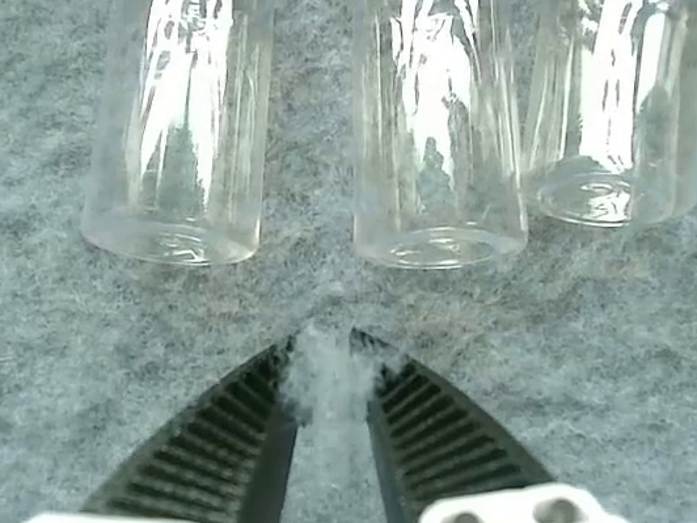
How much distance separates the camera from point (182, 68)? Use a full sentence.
Seen from the camera, point (182, 68) lies at a depth of 14.4 cm.
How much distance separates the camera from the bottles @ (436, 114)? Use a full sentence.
Seen from the camera, the bottles @ (436, 114) lies at a depth of 14.0 cm.
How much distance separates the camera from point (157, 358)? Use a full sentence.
Seen from the camera, point (157, 358) lies at a depth of 16.1 cm.
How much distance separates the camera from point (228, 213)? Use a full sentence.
Seen from the camera, point (228, 213) lies at a depth of 13.9 cm.
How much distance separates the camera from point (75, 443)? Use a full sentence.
Seen from the camera, point (75, 443) lies at a depth of 15.7 cm.
